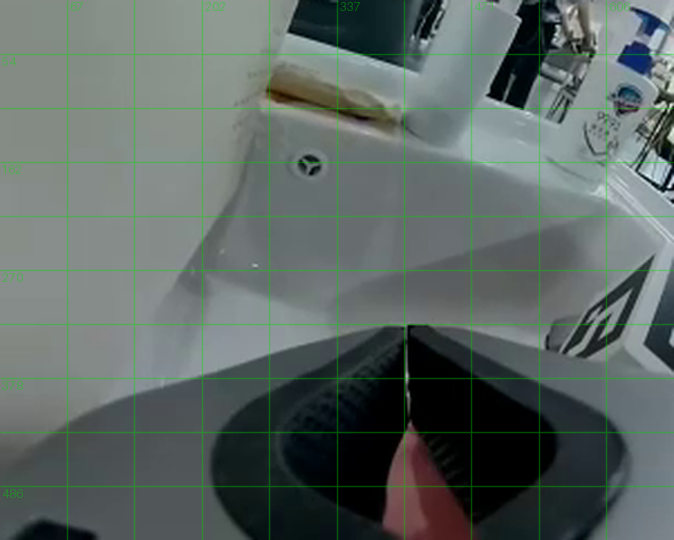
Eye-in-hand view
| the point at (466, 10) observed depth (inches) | 6.6 |
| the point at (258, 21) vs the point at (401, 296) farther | point at (401, 296) |
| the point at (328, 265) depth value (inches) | 11.3 |
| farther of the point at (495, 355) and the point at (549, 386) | point at (495, 355) |
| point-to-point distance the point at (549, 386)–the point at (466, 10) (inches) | 8.8 |
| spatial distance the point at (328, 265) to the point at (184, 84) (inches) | 8.5 |
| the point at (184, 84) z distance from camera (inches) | 3.2 |
